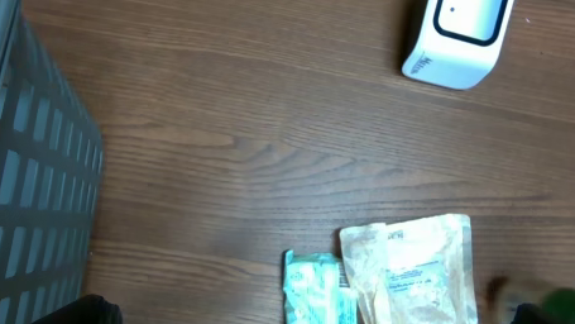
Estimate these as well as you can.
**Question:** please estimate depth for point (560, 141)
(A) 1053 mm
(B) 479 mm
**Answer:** (B)

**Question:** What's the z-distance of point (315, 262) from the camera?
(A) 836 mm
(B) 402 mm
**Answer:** (B)

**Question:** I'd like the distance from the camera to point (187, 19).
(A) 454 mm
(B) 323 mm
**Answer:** (A)

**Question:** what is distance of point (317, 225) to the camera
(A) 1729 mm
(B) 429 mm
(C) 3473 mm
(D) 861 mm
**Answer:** (B)

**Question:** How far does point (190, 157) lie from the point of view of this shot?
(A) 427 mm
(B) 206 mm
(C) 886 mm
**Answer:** (A)

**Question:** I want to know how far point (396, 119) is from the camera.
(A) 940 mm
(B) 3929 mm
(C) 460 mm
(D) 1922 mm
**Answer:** (C)

